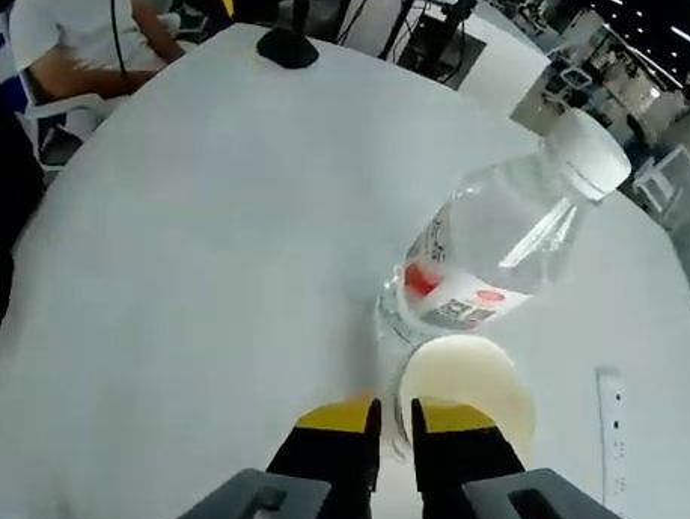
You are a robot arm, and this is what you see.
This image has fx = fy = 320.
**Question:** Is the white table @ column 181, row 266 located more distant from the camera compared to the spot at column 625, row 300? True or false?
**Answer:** false

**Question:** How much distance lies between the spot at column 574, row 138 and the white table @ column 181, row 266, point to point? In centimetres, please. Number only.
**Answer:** 23.2

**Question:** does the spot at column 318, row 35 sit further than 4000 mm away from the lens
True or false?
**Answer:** false

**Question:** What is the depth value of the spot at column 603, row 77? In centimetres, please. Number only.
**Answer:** 282.2

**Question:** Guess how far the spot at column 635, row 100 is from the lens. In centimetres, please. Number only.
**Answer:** 220.3

